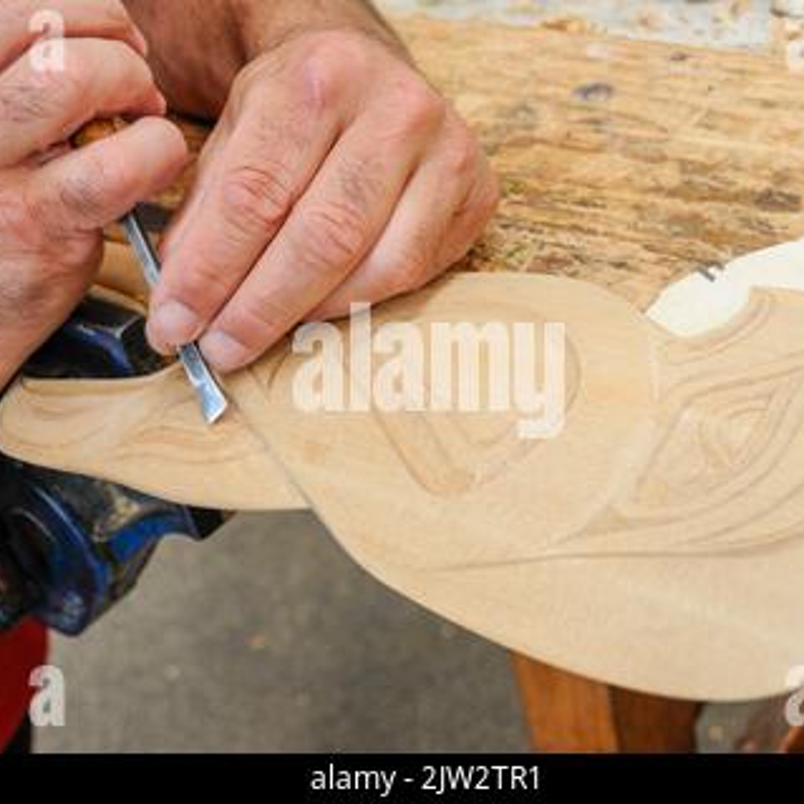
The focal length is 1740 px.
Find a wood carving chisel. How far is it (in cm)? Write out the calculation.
Location: (155, 275)
Edges: (91, 124), (218, 419)
Span in the image = √((218 − 91)² + (419 − 124)²) = 321 px
True span ≈ 9.5 cm
Depth = focal length × true span ÷ span in the image = 1740 × 9.5 ÷ 321 = 51.5 cm
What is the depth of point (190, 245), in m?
0.502
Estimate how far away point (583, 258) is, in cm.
54.5
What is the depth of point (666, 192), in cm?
56.9
